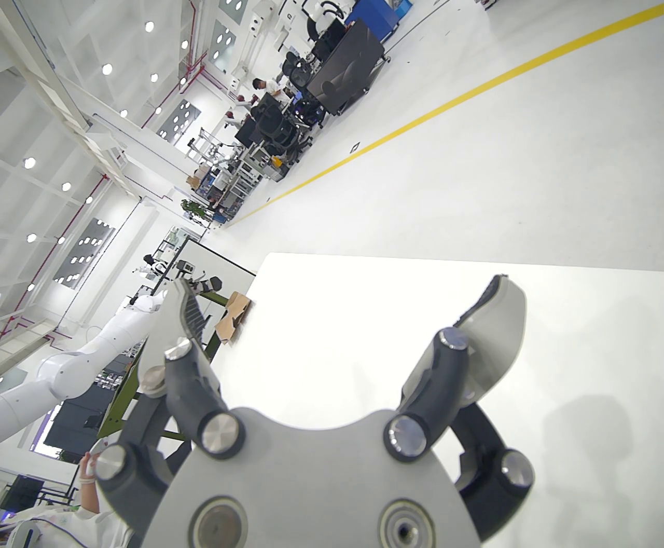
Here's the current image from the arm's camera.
Please tell me the depth of the distant carton blanks at (234, 313) as seen from the camera. Use m. Tell me briefly.

Around 0.762 m.

At what distance from the camera does the spot at pixel (109, 295) appear? Use m. Tell me briefly.

4.456 m.

Find the depth of the spot at pixel (477, 32). Use m. Tell me briefly.

It's 1.460 m away.

Pick the farther one: the spot at pixel (129, 182) or the spot at pixel (342, 264). Tell me briefly.

The spot at pixel (129, 182), I'd say.

Depth reading at the spot at pixel (535, 166)? Use m. Tell me briefly.

Its depth is about 0.818 m.

How much farther away does the spot at pixel (585, 187) sit than the spot at pixel (569, 408)? Use m. Tell me briefly.

Roughly 0.516 m.

